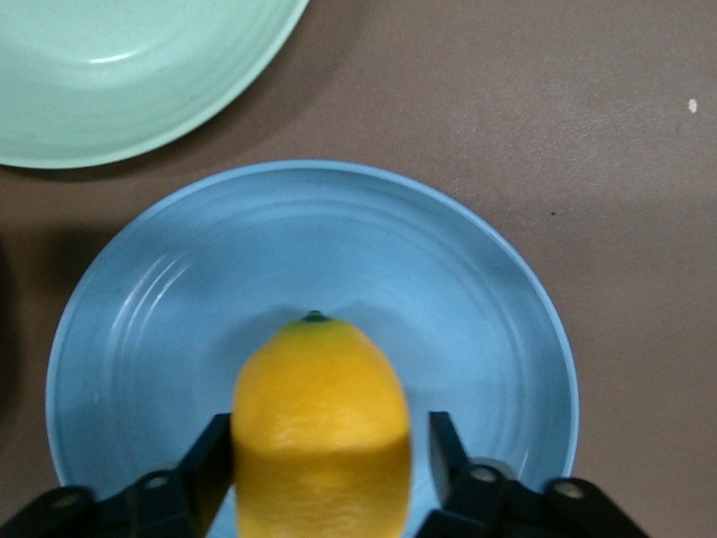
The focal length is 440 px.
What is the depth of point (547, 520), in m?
0.101
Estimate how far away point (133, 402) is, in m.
0.168
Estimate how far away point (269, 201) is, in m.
0.150
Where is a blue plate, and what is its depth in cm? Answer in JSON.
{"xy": [258, 246], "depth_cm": 15.8}
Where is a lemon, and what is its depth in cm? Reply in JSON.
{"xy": [322, 426], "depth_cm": 12.1}
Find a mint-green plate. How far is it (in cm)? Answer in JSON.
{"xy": [108, 79], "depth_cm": 15.2}
